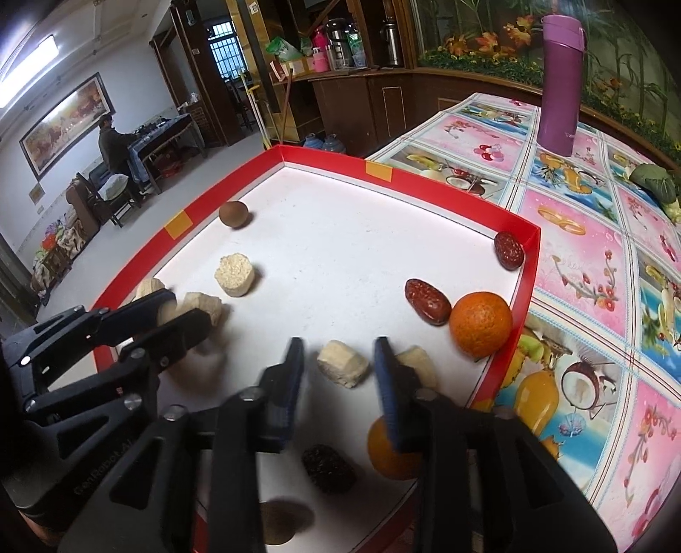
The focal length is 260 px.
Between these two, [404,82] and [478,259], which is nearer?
[478,259]

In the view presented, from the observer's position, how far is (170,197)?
233.1 centimetres

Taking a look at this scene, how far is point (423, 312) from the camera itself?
135mm

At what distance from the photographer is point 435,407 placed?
0.230 feet

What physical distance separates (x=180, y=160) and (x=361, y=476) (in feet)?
13.260

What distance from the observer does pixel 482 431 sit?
6.2cm

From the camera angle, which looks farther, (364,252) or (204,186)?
(204,186)

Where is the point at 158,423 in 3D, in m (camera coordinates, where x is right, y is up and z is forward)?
(-0.054, -0.044, 0.057)

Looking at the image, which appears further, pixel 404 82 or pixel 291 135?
pixel 291 135

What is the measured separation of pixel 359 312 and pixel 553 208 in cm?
21.6

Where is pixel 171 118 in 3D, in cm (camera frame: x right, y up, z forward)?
(-272.0, 267.0, 305.7)

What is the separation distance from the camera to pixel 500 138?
0.278 meters

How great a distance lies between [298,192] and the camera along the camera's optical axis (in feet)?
0.760

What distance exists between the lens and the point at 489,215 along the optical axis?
0.157 meters

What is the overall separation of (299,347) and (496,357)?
96 millimetres

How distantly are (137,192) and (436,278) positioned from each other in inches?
136.41

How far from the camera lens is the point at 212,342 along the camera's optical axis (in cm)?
14.9
